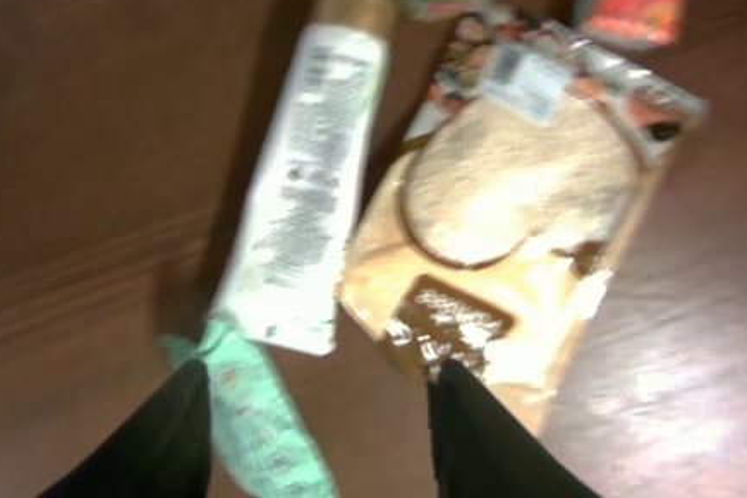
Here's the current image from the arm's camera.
Do you think the packet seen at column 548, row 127 is narrow enough for the gripper fingers if they open to 0.2 metres? (Y/N) Y.
Up or down in the image: which way must the packet move to reach the white Pantene tube? Down.
In the wrist camera image, does the packet need to be moved right or left to be at the white Pantene tube? Left.
